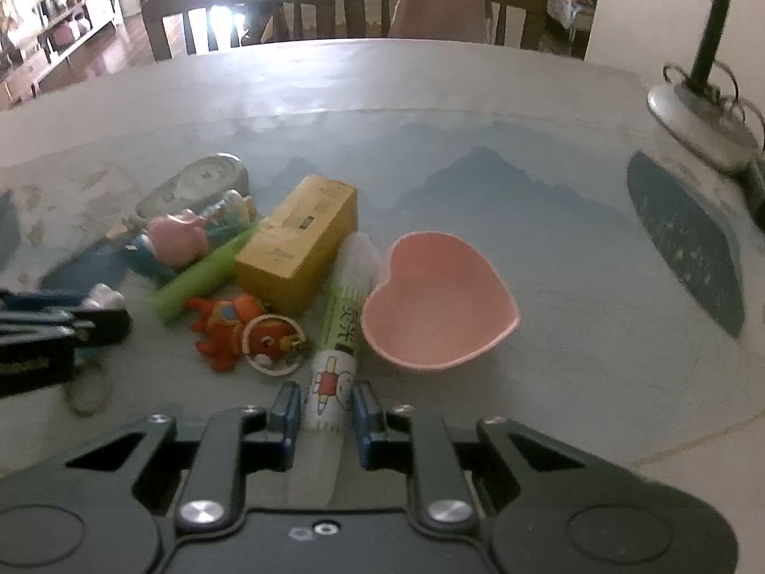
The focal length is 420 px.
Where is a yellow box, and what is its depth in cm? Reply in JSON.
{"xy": [284, 263], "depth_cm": 18.7}
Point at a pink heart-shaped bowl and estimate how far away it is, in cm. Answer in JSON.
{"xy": [441, 306], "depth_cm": 19.7}
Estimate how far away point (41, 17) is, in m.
2.261
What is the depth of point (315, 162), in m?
0.281
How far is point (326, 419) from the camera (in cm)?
16.6
